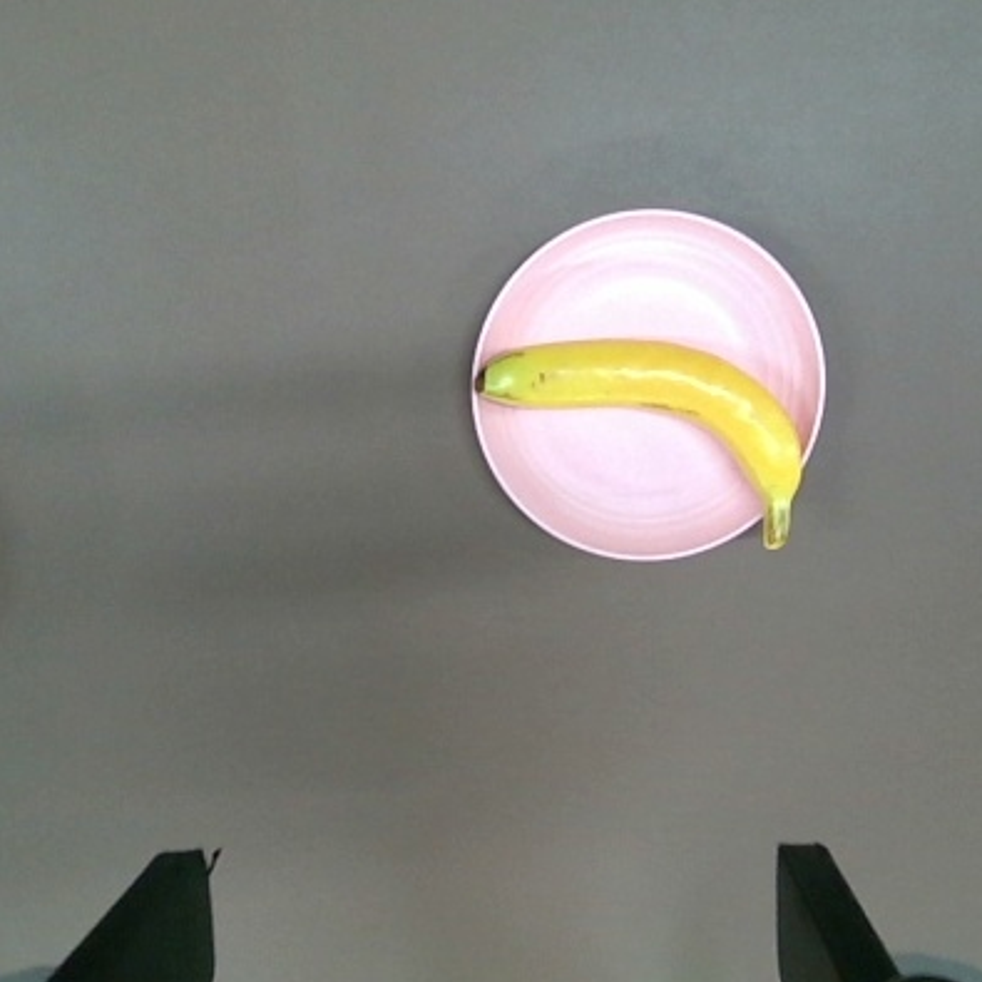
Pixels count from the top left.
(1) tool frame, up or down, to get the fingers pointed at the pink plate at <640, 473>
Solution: Shift up.
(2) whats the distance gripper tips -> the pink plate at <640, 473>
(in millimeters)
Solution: It's 417 millimeters.
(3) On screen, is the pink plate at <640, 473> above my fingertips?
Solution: Yes.
